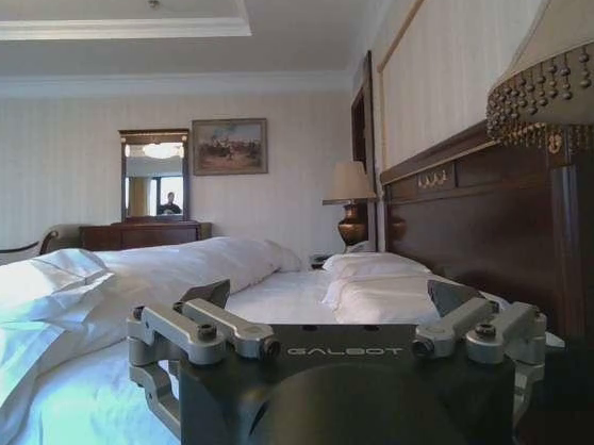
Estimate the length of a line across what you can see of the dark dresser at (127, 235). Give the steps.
Real size ~ 119.6 cm
Edge pixels: (81, 240), (210, 227)
Size in pixels = sqrt((210 - 81)**2 + (240 - 227)**2) = 130 px
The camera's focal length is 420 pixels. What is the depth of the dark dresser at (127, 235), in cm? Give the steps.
Depth = focal length * real size / size in pixels = 420 * 119.6 / 130 = 386.4 cm
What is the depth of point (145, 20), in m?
3.492
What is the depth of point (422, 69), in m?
2.046
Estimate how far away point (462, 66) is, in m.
1.547
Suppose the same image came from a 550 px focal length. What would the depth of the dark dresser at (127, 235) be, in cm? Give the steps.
Depth = focal length * real size / size in pixels = 550 * 119.6 / 130 = 506.0 cm
